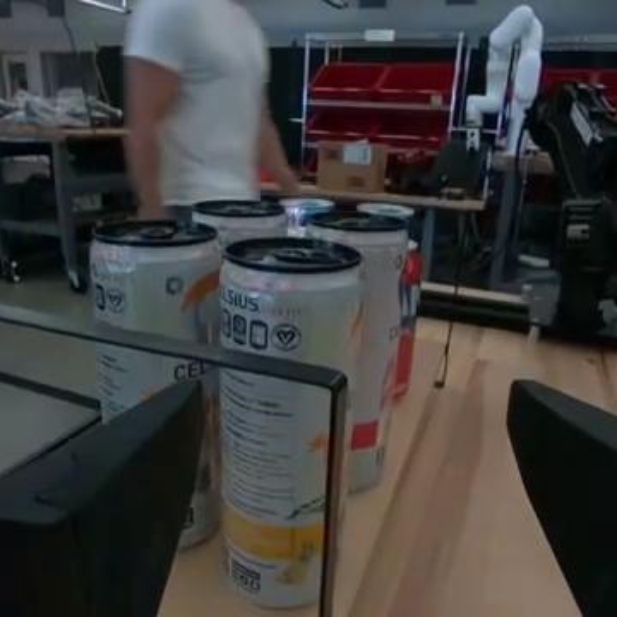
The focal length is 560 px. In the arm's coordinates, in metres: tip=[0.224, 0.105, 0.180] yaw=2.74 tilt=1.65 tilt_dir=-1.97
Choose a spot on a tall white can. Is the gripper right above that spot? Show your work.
Tall white can: pixel (153, 256)
Spot straight below the gripper: below the image
Offset right in the image ~ -0.079 m
Offset up in the image ~ 0.121 m
Image right, in the arm's axes = (cos(yaw), sin(yaw)) = (cos(2.74), sin(2.74)) = (-0.920, 0.391)
Image up, in the arm's axes = (-sin(yaw), cos(yaw)) = (-0.391, -0.920)
Move = offset right * image right + offset up * image up = -0.079 * (-0.920, 0.391) + 0.121 * (-0.391, -0.920) = (0.025, -0.142) m
Target = tip + move = (0.224, 0.105) + (0.025, -0.142) = (0.249, -0.037) m
Length of the move = sqrt(0.025**2 + (-0.142)**2) = 0.144 m
Lined up (within 0.02 m)? 0.144 >= 0.02, so no
